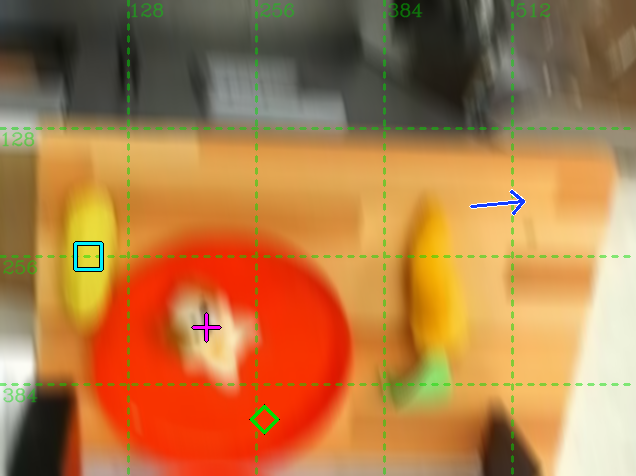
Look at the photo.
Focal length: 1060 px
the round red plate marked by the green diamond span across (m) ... 0.176
